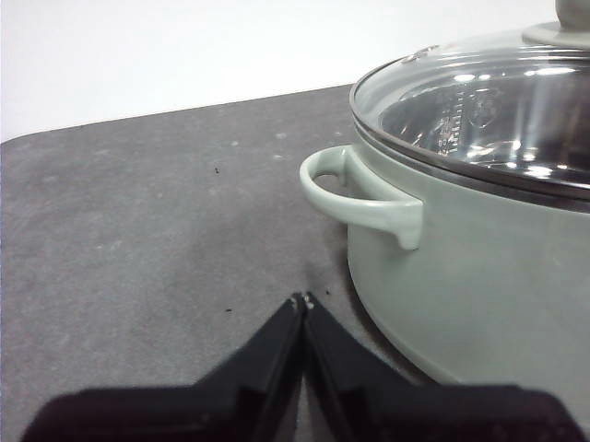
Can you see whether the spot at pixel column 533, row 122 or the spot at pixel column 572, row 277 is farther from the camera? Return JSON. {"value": "spot at pixel column 533, row 122"}
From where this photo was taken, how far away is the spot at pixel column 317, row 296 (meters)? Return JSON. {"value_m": 0.313}
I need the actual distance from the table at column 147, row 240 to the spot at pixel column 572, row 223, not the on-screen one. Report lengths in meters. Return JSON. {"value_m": 0.351}
